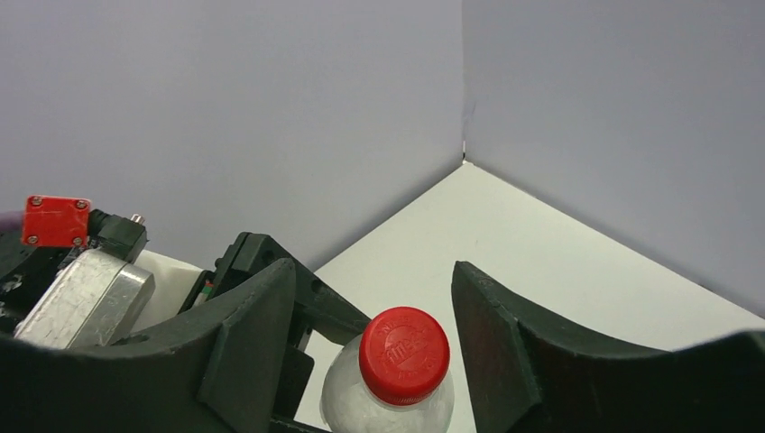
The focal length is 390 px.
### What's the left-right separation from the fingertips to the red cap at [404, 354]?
It comes to 1.1cm right.

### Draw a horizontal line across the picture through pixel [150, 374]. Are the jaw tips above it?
Yes.

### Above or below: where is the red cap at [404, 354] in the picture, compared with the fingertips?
In the picture, the red cap at [404, 354] is below the fingertips.

